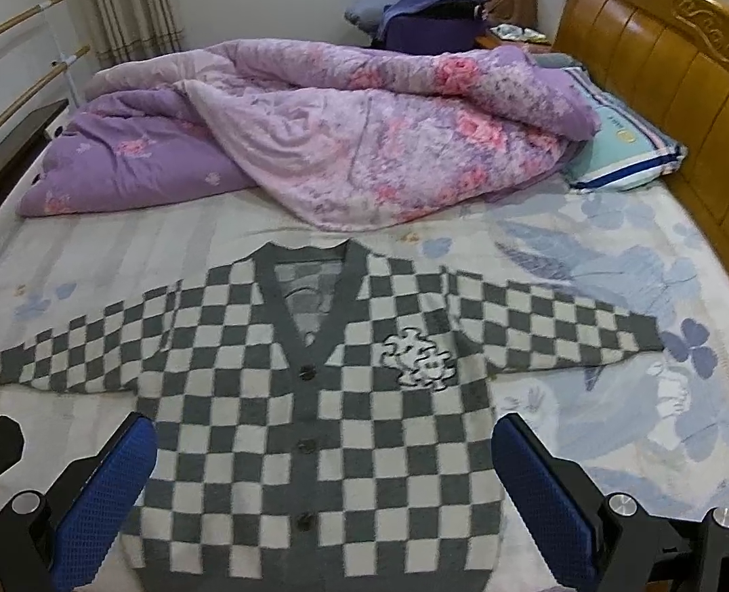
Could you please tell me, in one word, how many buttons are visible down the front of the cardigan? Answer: Three
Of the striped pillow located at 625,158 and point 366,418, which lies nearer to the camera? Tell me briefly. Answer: Point 366,418, I think.
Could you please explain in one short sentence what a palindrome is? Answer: A palindrome is a word or phrase that reads the same forwards and backwards.
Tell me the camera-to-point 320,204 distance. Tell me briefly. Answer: 90.9cm from the camera.
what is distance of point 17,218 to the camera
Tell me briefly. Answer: Estimated at 96.7cm.
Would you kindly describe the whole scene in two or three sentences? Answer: A grey and white checkered garment is spread out on a bed with its sleeves stretched to the sides. Behind it lies a bunched-up pink and purple floral blanket, with a pillow near a wooden headboard on the right. Two dark gripper fingers with blue pads reach in at the bottom of the view.
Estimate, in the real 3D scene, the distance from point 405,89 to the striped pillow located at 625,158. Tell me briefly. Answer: It comes to 63.7cm.
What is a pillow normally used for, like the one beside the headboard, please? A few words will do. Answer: Resting the head while sleeping
